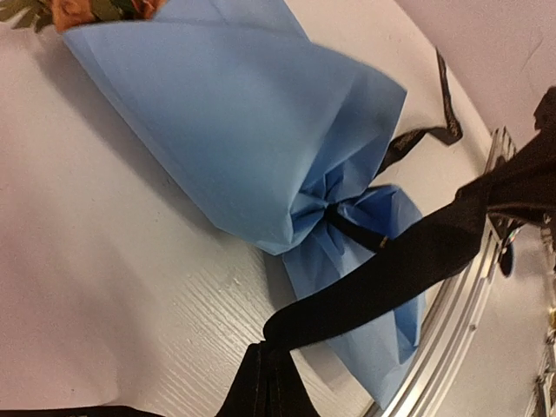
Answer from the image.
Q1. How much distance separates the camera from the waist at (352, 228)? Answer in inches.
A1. 7.0 inches.

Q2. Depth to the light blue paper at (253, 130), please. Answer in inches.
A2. 5.3 inches.

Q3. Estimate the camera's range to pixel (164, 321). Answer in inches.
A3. 7.4 inches.

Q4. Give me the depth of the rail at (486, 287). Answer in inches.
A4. 13.6 inches.

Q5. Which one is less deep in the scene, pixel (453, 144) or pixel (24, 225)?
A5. Pixel (24, 225).

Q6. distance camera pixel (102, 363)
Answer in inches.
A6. 6.3 inches.

